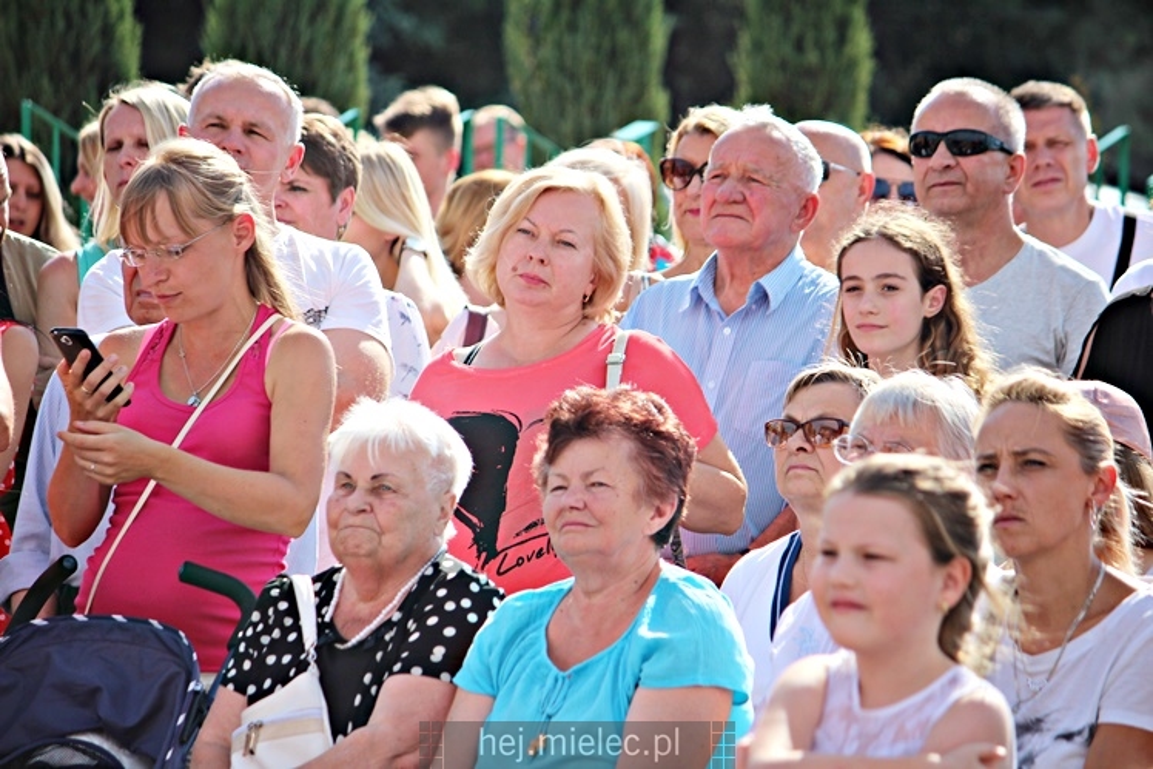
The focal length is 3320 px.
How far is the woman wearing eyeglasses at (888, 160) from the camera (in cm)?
1404.7
